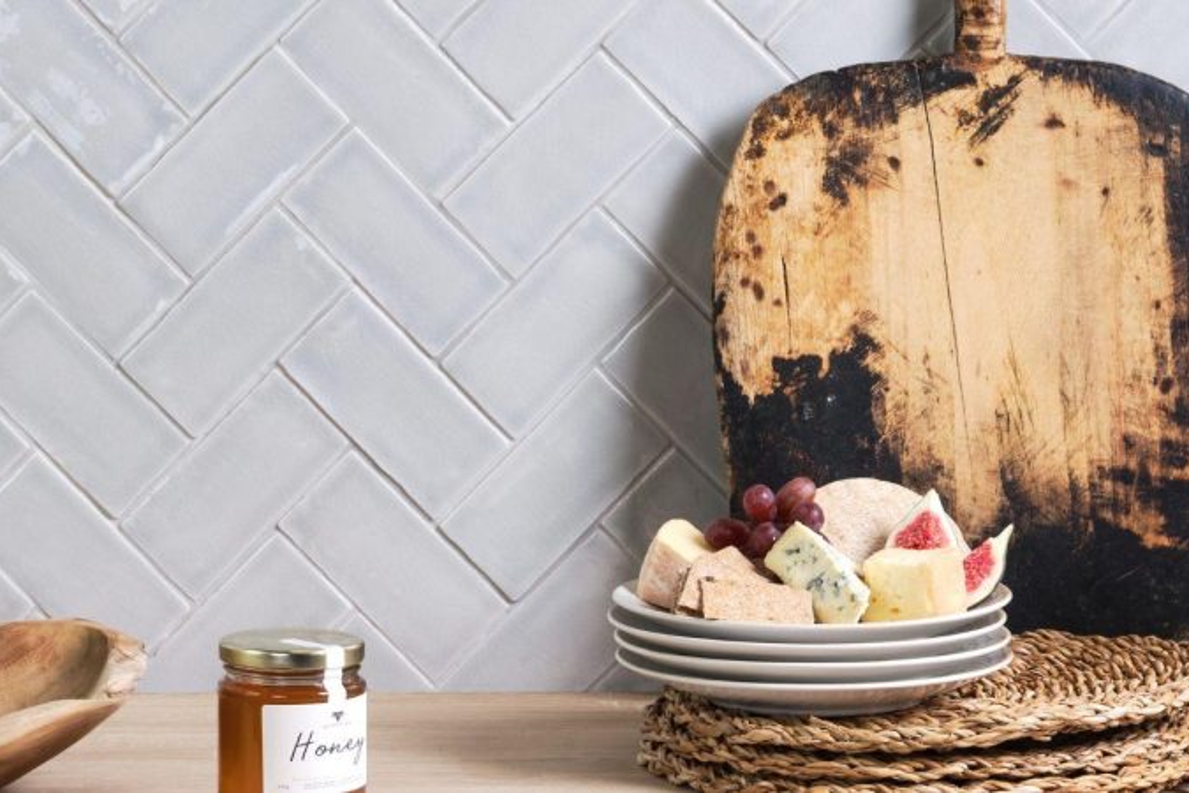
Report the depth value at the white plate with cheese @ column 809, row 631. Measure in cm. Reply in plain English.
The estimated depth of the white plate with cheese @ column 809, row 631 from the camera is 137.1 centimeters.
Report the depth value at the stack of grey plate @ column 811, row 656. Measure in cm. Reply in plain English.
The estimated depth of the stack of grey plate @ column 811, row 656 from the camera is 137.8 centimeters.
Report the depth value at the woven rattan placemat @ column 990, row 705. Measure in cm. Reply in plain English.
The estimated depth of the woven rattan placemat @ column 990, row 705 from the camera is 139.2 centimeters.
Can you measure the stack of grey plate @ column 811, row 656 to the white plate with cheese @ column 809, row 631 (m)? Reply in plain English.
The direct distance between the stack of grey plate @ column 811, row 656 and the white plate with cheese @ column 809, row 631 works out to 0.015 meters.
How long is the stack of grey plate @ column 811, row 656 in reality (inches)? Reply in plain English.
The longest side of the stack of grey plate @ column 811, row 656 is approximately 8.3 inches.
